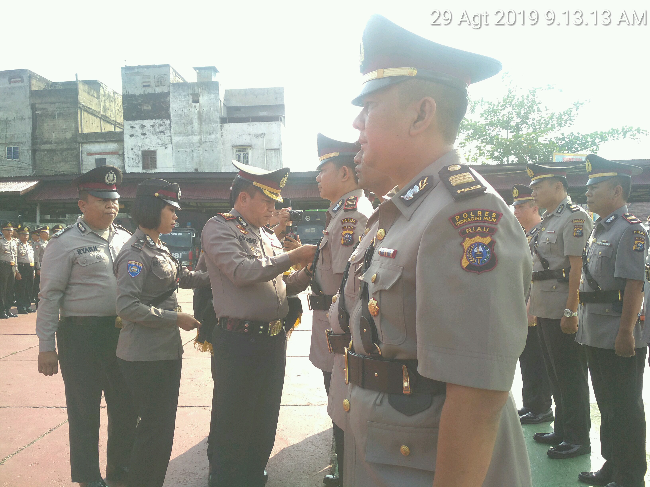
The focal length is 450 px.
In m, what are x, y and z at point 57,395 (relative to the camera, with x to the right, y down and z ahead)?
(-2.79, 1.58, 4.71)

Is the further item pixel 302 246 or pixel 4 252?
pixel 4 252

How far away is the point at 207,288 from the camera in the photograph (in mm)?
3561

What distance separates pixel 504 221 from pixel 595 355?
2669mm

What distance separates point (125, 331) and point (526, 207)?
432cm

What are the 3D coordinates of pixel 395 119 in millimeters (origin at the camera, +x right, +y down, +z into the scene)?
(210, -368, 1339)

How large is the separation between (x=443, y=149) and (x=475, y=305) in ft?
1.81

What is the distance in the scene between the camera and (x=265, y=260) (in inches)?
109

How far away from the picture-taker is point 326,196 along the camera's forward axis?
11.3 ft

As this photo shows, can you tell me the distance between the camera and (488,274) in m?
1.02

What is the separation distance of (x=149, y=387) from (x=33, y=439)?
5.67 ft

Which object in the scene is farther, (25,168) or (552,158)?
(25,168)

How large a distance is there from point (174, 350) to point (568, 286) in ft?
10.6

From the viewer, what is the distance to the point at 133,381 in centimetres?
278

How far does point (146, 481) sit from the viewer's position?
2.65 m

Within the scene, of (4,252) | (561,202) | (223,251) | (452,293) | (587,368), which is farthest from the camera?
(4,252)

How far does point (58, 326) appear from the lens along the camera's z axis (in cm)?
320

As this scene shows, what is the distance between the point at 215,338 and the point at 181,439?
54.6 inches

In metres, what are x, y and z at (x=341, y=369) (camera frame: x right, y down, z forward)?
(0.07, 0.53, 1.89)

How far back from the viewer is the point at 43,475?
313 cm

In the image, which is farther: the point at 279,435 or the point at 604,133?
the point at 604,133

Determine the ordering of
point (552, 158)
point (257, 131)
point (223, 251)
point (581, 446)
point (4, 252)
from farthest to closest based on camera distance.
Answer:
point (257, 131) > point (552, 158) > point (4, 252) > point (581, 446) > point (223, 251)

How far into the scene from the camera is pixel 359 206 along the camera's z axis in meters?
2.99
